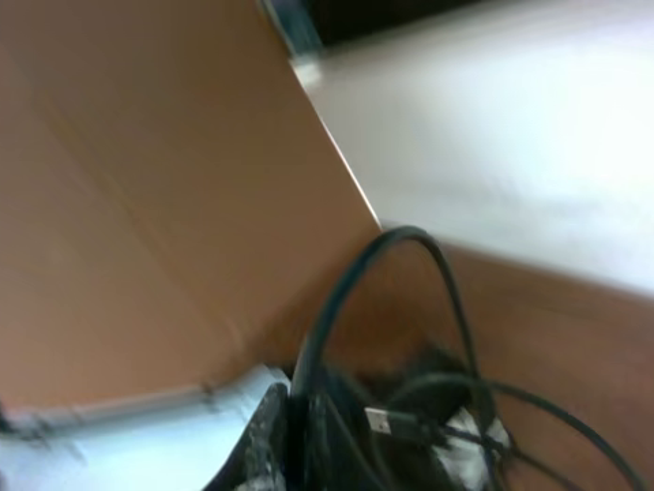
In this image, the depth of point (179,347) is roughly 85 cm.
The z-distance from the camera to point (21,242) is 66 cm.
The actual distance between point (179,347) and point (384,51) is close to 64 cm.
